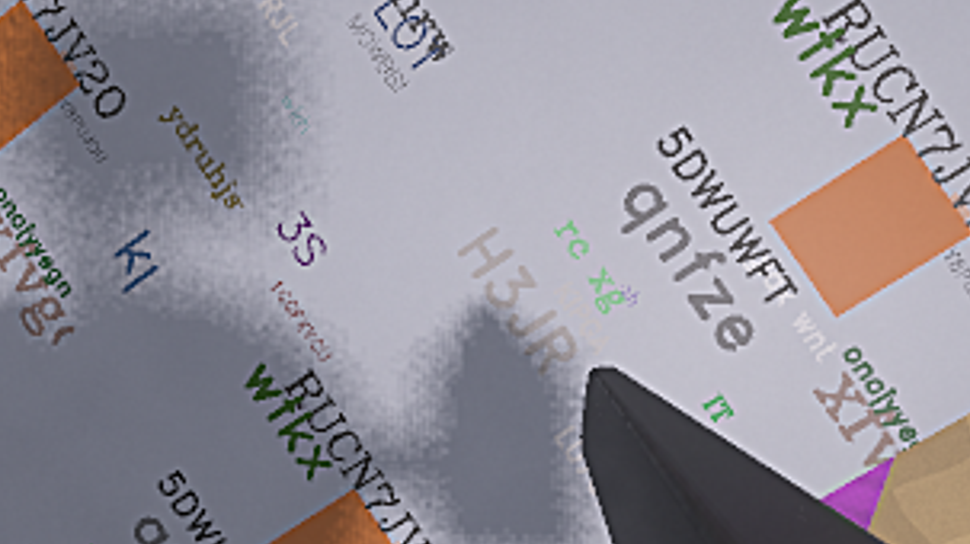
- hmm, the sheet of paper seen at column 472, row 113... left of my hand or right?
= right
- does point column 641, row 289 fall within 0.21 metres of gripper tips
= Yes.
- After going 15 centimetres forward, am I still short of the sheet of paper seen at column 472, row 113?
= No.
